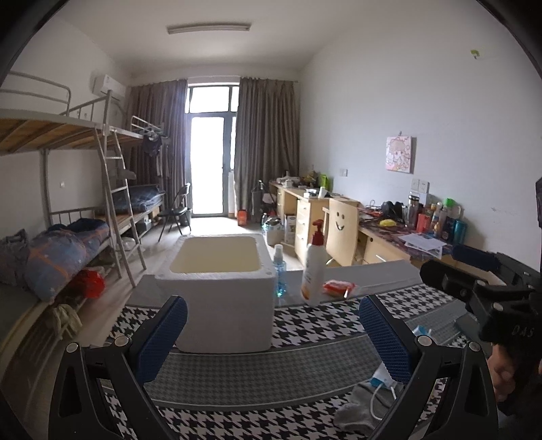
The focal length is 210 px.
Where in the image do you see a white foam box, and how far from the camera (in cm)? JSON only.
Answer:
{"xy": [220, 288], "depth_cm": 26.6}

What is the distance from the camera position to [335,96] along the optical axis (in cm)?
217.9

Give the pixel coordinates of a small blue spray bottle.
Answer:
[279, 270]

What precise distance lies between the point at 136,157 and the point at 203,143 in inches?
51.72

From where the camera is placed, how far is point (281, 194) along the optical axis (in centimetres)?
284.6

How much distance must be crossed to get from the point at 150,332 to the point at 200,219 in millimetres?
3839

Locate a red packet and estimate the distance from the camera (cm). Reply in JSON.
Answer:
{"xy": [338, 288], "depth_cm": 49.1}

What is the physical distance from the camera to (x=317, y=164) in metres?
2.952

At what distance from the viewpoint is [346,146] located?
2.149 meters

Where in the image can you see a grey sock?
(358,406)

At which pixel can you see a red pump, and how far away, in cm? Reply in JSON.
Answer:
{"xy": [313, 270], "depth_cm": 43.3}

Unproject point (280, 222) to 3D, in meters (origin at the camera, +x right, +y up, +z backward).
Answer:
(0.102, 0.175, -2.738)

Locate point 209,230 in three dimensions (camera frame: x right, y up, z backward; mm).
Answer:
(-981, 82, -3176)

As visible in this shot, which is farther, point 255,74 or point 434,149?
point 255,74

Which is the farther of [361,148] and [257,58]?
[257,58]

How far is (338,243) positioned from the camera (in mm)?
1360

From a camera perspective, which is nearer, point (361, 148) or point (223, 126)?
point (361, 148)

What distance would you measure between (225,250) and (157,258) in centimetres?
216.6

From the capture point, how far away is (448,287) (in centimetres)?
9.0

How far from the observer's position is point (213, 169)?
3.627 m

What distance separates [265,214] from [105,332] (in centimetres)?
256.2

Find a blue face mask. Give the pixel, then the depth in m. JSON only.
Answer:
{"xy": [379, 376], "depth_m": 0.236}

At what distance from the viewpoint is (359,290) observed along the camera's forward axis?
0.515 metres
